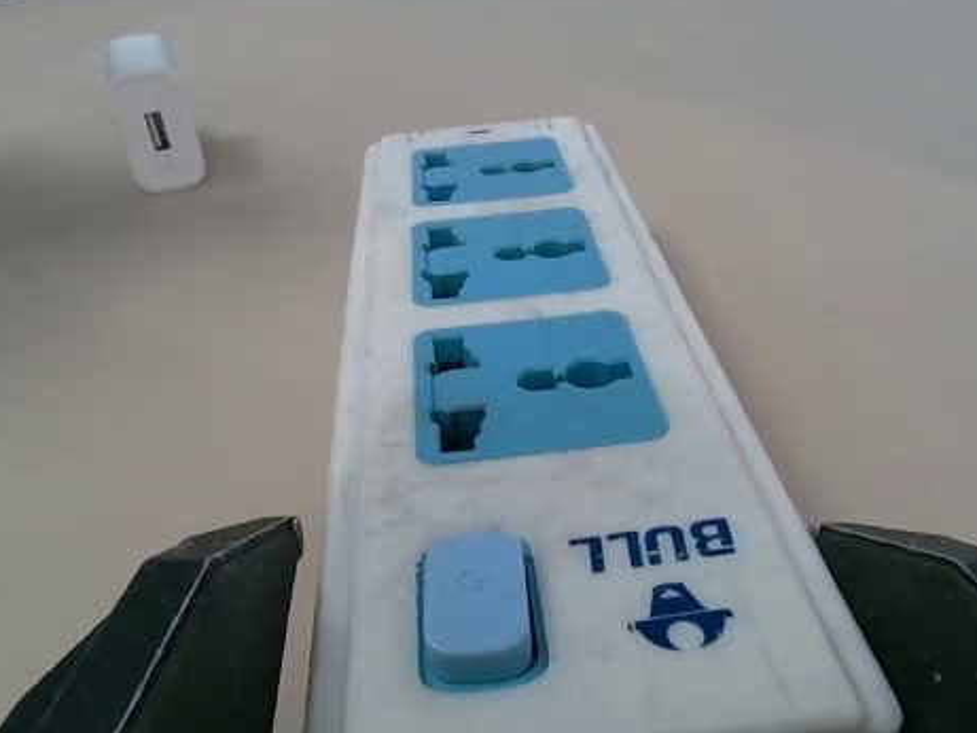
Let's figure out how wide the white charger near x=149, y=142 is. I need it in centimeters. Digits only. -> 2
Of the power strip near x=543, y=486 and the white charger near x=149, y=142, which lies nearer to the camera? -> power strip
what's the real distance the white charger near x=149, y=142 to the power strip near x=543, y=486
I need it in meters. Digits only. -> 0.20
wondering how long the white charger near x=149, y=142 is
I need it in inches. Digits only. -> 2
